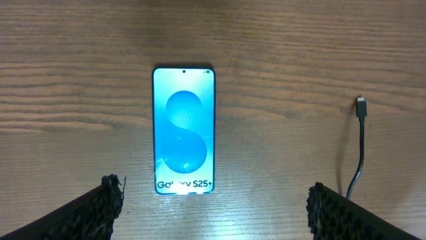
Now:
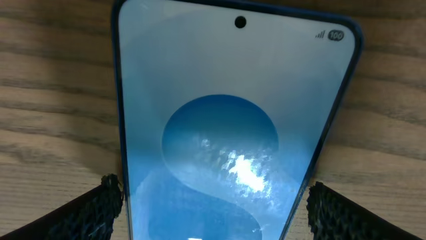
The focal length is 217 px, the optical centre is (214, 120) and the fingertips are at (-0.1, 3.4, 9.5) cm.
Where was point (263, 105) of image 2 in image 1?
[194, 92]
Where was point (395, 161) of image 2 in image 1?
[246, 110]
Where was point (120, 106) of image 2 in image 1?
[152, 99]
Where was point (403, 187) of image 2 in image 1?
[253, 121]
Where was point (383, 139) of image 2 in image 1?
[238, 102]
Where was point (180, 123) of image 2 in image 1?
[171, 101]
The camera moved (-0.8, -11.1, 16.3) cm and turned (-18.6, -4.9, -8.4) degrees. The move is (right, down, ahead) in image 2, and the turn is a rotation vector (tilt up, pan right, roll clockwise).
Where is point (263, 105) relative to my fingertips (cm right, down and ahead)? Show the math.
In image 1: (194, 92)
Lens distortion: small
Corrected for the turn = (194, 92) rotated by (18.6, 4.9, 8.4) degrees = (222, 13)
Parallax in y = 13 − 105 = -92 px
Pixels from centre = 13 − 120 = -107 px
Depth = (focal length × move down − pixels from centre × move ahead) / parallax = (217 × (-11.1) − (-107) × 16.3) / (-92) = (-2408.7 − (-1744.1)) / (-92) = -664.6 / (-92) = 7.2 cm
Right of the camera = (x − centre x) × depth / focal length = (263 − 214) × 7.2 / 217 = 1.6 cm
Down from the camera = (y − centre y) × depth / focal length = (105 − 120) × 7.2 / 217 = -0.5 cm
Offset = (right, down, depth) − fingertips = (1.6, -0.5, 7.2) − (-0.1, 3.4, 9.5) = (1.7, -3.9, -2.3) cm
Between the fingers? no
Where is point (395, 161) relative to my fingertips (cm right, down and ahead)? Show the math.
In image 1: (246, 110)
Lens distortion: small
Corrected for the turn = (246, 110) rotated by (18.6, 4.9, 8.4) degrees = (275, 42)
Parallax in x = 275 − 395 = -120 px
Pixels from centre = 275 − 214 = 61 px
Depth = (focal length × move right − pixels from centre × move ahead) / parallax = (217 × (-0.8) − 61 × 16.3) / (-120) = (-173.6 − 994.3) / (-120) = -1167.9 / (-120) = 9.7 cm
Right of the camera ≈ 8.3 cm
Down from the camera ≈ 1.9 cm
Offset = (right, down, depth) − fingertips = (8.3, 1.9, 9.7) − (-0.1, 3.4, 9.5) = (8.4, -1.5, 0.2) cm
Between the fingers? no
